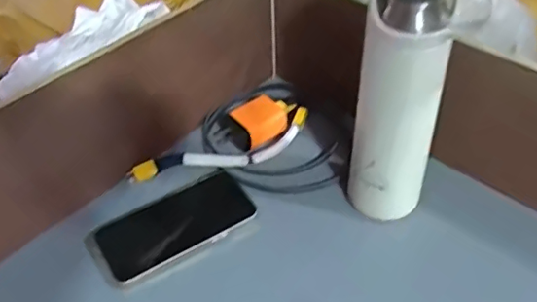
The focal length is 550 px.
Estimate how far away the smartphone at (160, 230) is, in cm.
53.1
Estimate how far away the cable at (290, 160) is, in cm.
60.3
